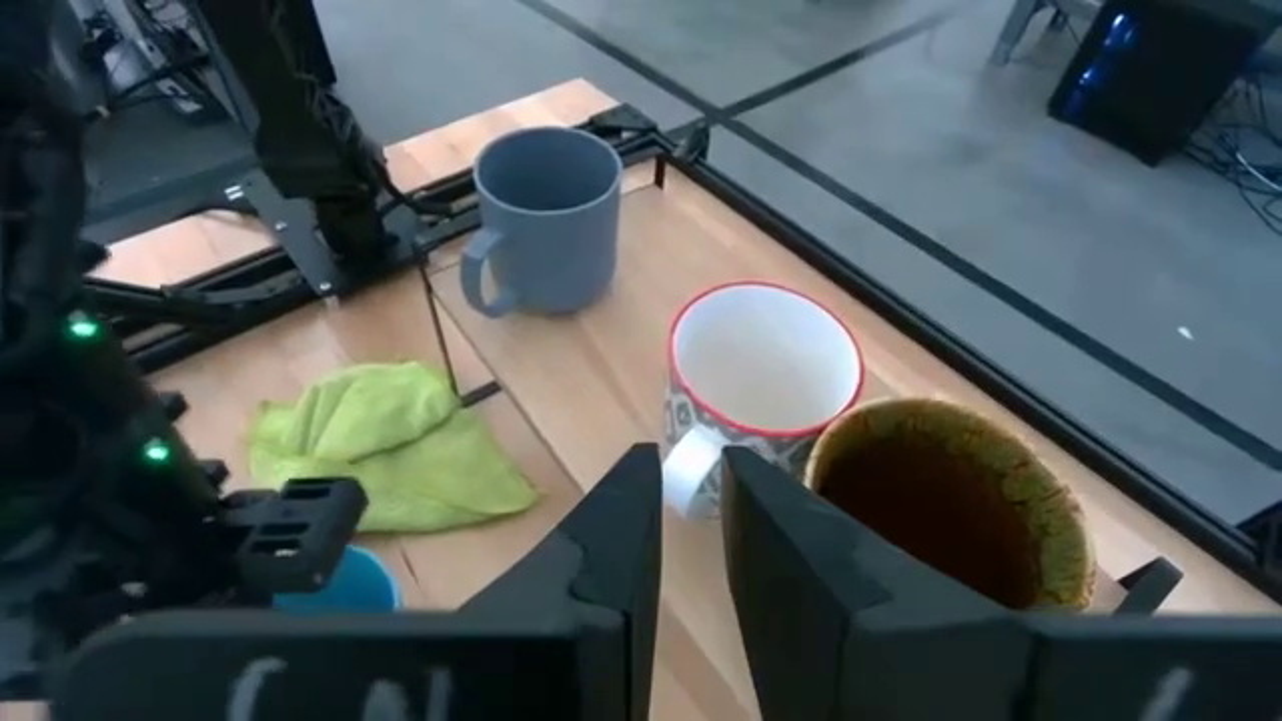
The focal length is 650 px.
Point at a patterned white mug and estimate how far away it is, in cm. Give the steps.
Pixel: (764, 349)
Edges: (668, 398), (852, 404)
Span in the image = sqrt((852 - 668)**2 + (404 - 398)**2) = 184 px
True span ~ 7.5 cm
Depth = focal length * true span / span in the image = 650 * 7.5 / 184 = 26.5 cm
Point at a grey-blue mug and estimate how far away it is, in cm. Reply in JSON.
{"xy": [535, 271], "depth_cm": 39.0}
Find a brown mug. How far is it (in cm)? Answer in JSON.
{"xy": [932, 477], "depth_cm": 27.5}
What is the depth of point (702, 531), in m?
0.337
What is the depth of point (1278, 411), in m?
1.733
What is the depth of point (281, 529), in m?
0.274
